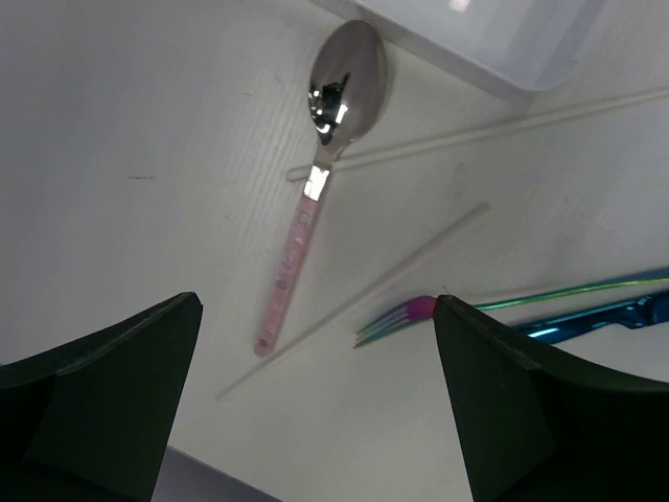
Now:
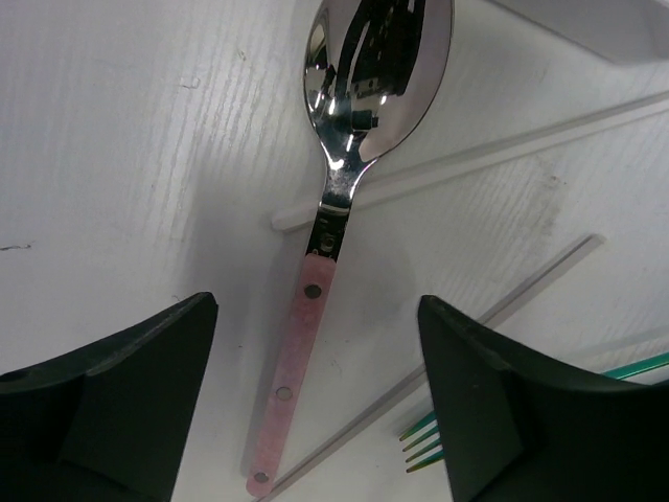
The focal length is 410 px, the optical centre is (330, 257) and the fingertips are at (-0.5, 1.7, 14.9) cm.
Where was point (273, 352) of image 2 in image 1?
[279, 257]
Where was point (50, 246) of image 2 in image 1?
[162, 179]
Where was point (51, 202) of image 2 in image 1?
[166, 153]
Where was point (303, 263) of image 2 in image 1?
[300, 200]
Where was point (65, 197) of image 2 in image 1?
[174, 151]
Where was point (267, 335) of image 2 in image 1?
[276, 245]
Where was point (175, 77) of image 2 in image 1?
[240, 89]
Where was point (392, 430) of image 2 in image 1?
[352, 326]
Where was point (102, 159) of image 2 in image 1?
[197, 131]
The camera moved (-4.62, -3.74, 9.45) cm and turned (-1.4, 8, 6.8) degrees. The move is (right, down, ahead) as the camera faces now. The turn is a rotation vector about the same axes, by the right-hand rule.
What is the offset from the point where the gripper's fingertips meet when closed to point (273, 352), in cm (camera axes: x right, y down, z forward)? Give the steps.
In image 1: (279, 257)
Lens distortion: small
Corrected for the turn = (279, 257) rotated by (1.4, -8, -6.8) degrees = (219, 257)
Disparity in y = 257 - 352 = -95 px
Pixels from centre = 257 - 257 = 0 px
Depth = (focal length * move down - pixels from centre * move ahead) / disparity = (410 * (-3.74) - 0 * 9.45) / (-95) = (-1533.4 - 0) / (-95) = -1533.4 / (-95) = 16.1 cm
Right of the camera = (x - centre x) * depth / focal length = (273 - 330) * 16.1 / 410 = -2.2 cm
Down from the camera = (y - centre y) * depth / focal length = (352 - 257) * 16.1 / 410 = 3.7 cm
From the fingertips = (right, down, depth) - fingertips = (-2.2, 3.7, 16.1) - (-0.5, 1.7, 14.9) = (-1.7, 2.0, 1.2) cm
If I closed now, would that point be between the fingertips? no
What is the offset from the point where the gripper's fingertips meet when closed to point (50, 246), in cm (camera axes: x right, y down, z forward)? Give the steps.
In image 1: (162, 179)
Lens distortion: small
Corrected for the turn = (162, 179) rotated by (1.4, -8, -6.8) degrees = (80, 188)
Disparity in y = 188 - 246 = -58 px
Pixels from centre = 188 - 257 = -69 px
Depth = (focal length * move down - pixels from centre * move ahead) / disparity = (410 * (-3.74) - (-69) * 9.45) / (-58) = (-1533.4 - (-652.05)) / (-58) = -881.35 / (-58) = 15.2 cm
Right of the camera: about -10.6 cm
Down from the camera: about -0.4 cm
From the fingertips = (right, down, depth) - fingertips = (-10.6, -0.4, 15.2) - (-0.5, 1.7, 14.9) = (-10.1, -2.1, 0.3) cm
If I closed now, would that point be between the fingertips? no
